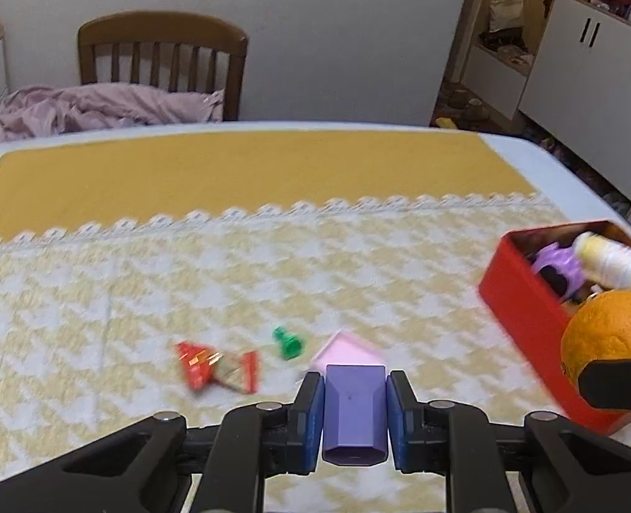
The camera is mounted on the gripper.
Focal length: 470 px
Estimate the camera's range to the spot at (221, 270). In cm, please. 38.4cm
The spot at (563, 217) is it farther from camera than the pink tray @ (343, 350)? yes
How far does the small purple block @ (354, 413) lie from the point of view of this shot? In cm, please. 12.5cm
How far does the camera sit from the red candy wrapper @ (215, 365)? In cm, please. 29.3cm
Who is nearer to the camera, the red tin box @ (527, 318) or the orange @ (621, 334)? the orange
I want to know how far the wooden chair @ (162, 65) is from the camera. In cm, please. 105.9cm
